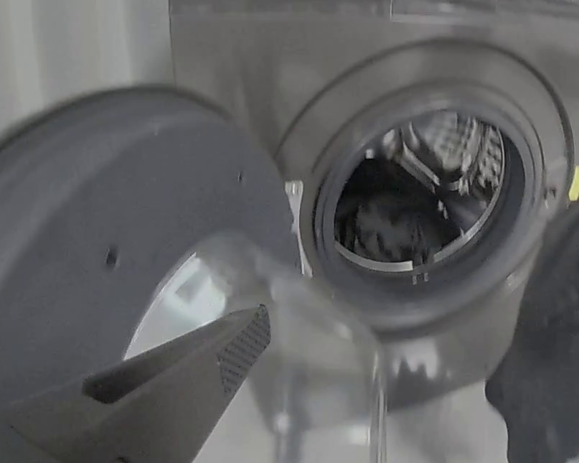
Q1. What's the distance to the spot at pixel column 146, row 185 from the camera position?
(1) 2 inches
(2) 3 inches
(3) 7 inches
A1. (3)

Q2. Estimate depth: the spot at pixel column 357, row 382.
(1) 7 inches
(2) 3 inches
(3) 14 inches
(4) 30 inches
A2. (3)

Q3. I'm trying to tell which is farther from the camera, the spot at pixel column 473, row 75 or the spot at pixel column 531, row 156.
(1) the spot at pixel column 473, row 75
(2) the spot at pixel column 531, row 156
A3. (2)

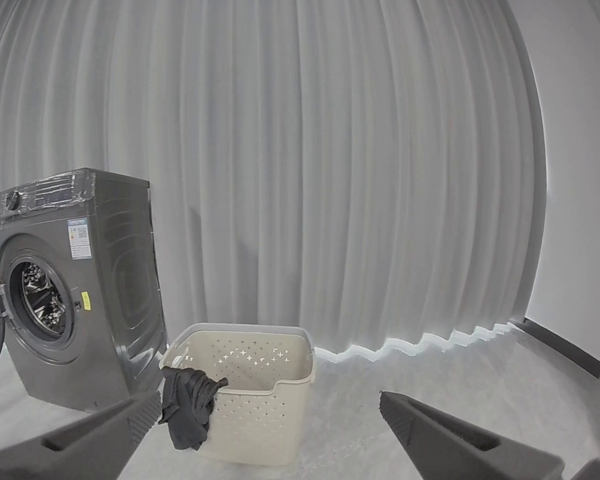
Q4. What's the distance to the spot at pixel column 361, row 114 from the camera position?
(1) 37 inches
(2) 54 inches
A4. (1)

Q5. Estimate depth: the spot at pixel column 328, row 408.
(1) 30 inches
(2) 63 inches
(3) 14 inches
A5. (1)

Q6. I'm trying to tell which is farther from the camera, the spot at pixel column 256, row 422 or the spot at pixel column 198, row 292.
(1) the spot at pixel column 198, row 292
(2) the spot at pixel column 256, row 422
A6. (1)

